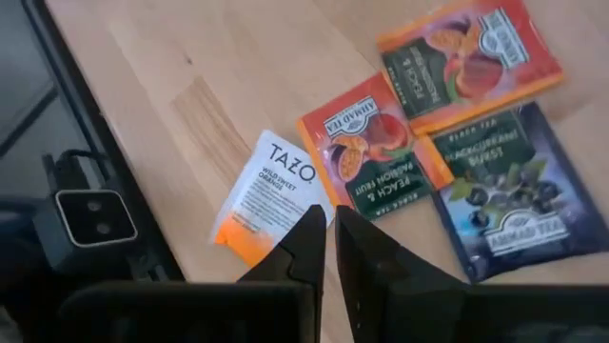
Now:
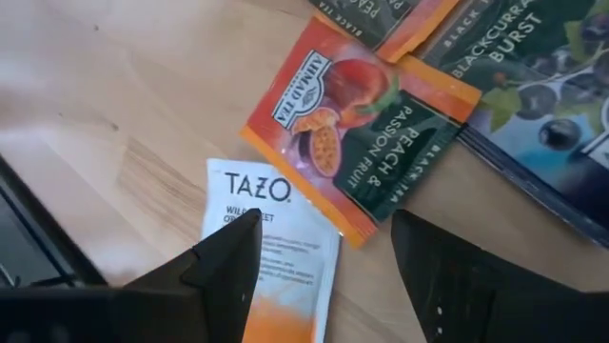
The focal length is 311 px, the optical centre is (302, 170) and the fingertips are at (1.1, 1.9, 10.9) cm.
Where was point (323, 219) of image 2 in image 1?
[328, 205]
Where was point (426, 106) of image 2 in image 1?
[421, 169]
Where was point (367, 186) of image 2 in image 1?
[365, 198]
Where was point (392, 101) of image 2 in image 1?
[404, 155]
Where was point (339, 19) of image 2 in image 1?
[396, 85]
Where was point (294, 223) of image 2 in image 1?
[307, 198]
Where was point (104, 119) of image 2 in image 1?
[182, 52]
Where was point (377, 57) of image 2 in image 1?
[408, 124]
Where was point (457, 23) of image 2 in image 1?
[462, 129]
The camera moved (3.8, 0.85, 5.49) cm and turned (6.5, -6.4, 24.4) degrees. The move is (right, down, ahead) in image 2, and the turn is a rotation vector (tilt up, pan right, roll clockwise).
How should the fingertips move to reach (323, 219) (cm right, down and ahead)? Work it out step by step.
Match in image 1: (328, 205)
Lens distortion: small
Corrected for the turn = (328, 205) rotated by (-6.5, 6.4, -24.4) degrees = (383, 219)
Shift in x = 383 − 323 = 60 px
Pixels from centre = 383 − 302 = 81 px
Depth = (focal length × move right − pixels from centre × move ahead) / shift = (311 × 3.8 − 81 × 5.49) / 60 = (1181.8 − 444.69) / 60 = 737.11 / 60 = 12.3 cm
Right of the camera = (x − centre x) × depth / focal length = (323 − 302) × 12.3 / 311 = 0.8 cm
Down from the camera = (y − centre y) × depth / focal length = (219 − 170) × 12.3 / 311 = 1.9 cm
From the fingertips = (right, down, depth) − fingertips = (0.8, 1.9, 12.3) − (1.1, 1.9, 10.9) = (-0.3, 0.0, 1.4) cm
Between the fingers? maybe
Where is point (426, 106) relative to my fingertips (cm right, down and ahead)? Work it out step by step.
Match in image 1: (421, 169)
Lens distortion: small
Corrected for the turn = (421, 169) rotated by (-6.5, 6.4, -24.4) degrees = (457, 145)
Shift in y = 145 − 106 = 39 px
Pixels from centre = 145 − 170 = -25 px
Depth = (focal length × move down − pixels from centre × move ahead) / shift = (311 × 0.85 − (-25) × 5.49) / 39 = (264.35 − (-137.25)) / 39 = 401.6 / 39 = 10.3 cm
Right of the camera = (x − centre x) × depth / focal length = (426 − 302) × 10.3 / 311 = 4.1 cm
Down from the camera = (y − centre y) × depth / focal length = (106 − 170) × 10.3 / 311 = -2.1 cm
From the fingertips = (right, down, depth) − fingertips = (4.1, -2.1, 10.3) − (1.1, 1.9, 10.9) = (3.0, -4.0, -0.6) cm
Between the fingers? no
